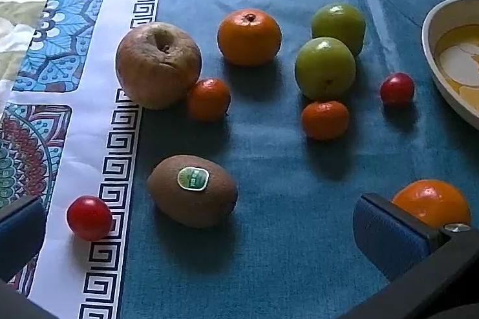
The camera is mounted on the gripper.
<question>Smaller in real life: the cherry tomato at x=90, y=221 or the kiwi?</question>
<answer>The cherry tomato.</answer>
<question>Compared to the cherry tomato at x=90, y=221, is the kiwi more to the left or to the right in this photo?</question>
<answer>Right.</answer>
<question>In the image, to move the kiwi to the brown apple, is the direction down or up?</question>
<answer>Up.</answer>
<question>Is the brown apple too wide for the jaws at an opening of 10 cm? Write 1 for yes and 0 for no.</question>
<answer>0</answer>
